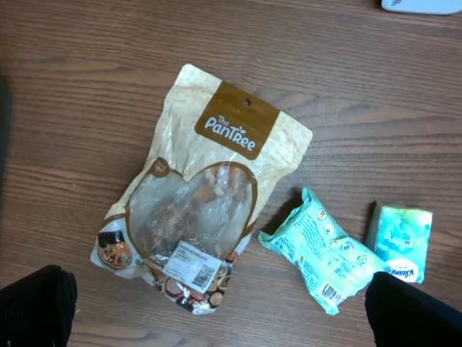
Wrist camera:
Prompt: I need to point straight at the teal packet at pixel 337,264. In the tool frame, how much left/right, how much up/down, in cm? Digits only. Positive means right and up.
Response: [+12.0, -14.5]

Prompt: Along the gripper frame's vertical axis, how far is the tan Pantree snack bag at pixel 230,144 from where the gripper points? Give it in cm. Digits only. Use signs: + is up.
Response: -3.6

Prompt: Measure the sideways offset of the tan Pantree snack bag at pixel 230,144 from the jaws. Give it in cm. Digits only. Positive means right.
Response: +1.3

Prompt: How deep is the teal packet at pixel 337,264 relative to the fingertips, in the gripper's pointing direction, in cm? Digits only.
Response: 16.9

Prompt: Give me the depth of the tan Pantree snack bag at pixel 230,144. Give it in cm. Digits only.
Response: 30.5

